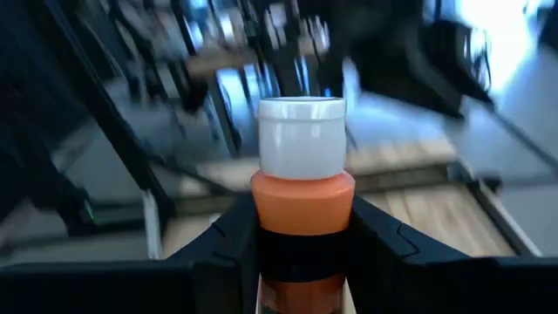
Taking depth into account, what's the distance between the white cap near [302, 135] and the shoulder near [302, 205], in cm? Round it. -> 2 cm
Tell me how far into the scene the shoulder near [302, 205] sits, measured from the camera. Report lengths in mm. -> 76 mm
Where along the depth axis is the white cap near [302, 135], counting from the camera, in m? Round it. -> 0.08 m
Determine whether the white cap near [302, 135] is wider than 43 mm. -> no
